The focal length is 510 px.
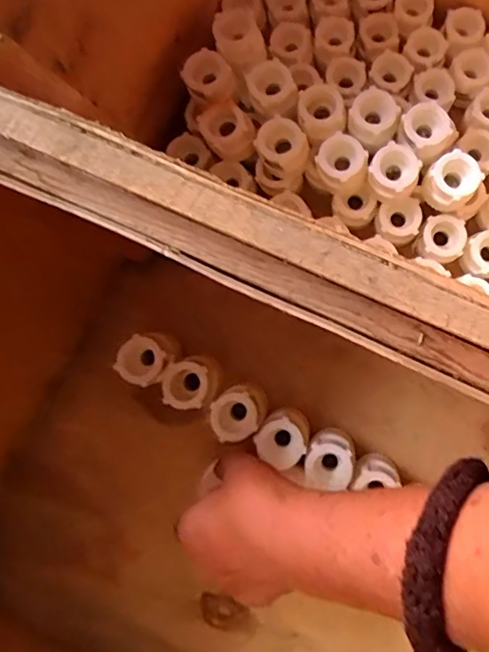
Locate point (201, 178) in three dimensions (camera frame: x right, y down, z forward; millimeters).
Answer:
(-18, -65, 223)

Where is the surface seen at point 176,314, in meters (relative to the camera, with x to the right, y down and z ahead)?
(-0.054, -0.017, 0.479)

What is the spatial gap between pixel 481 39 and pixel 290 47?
177 millimetres

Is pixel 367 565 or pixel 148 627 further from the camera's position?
pixel 148 627

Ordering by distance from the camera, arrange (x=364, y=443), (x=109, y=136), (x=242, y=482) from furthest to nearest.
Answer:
(x=364, y=443), (x=242, y=482), (x=109, y=136)

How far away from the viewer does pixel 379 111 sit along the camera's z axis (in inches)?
14.89

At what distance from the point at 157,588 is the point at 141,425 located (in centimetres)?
12.5

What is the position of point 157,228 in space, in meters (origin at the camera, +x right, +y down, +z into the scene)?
(-0.037, -0.045, 0.236)

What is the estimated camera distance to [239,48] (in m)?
0.390

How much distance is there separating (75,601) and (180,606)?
8.4 cm

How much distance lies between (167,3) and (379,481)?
0.404 metres

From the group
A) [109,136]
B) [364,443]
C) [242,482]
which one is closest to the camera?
[109,136]

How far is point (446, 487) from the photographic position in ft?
0.764

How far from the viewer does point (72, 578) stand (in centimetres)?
51.4

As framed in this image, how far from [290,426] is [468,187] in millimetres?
231

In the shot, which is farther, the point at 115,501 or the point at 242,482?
the point at 115,501

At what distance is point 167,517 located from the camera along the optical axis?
505mm

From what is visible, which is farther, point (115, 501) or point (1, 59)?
point (115, 501)

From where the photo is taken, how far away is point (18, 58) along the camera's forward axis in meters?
0.253

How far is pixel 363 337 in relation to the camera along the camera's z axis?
0.727ft

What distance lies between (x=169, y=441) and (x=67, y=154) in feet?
1.040

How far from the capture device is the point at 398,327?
21.8 cm

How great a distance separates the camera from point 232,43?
1.265ft
